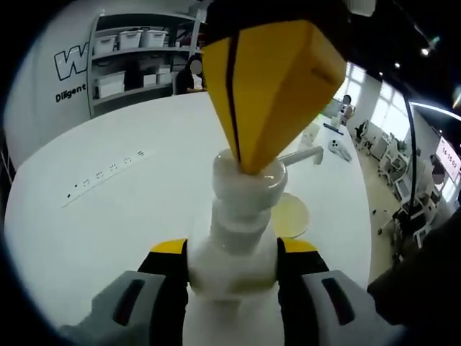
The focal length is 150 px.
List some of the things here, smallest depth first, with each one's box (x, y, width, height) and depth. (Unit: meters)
1. pale yellow round disc: [272, 192, 38, 46]; 0.171 m
2. white game controller: [328, 139, 24, 22]; 0.555 m
3. white storage bin: [143, 74, 14, 12]; 1.813 m
4. white storage bin: [157, 66, 14, 8]; 1.850 m
5. white storage bin: [157, 73, 14, 11]; 1.974 m

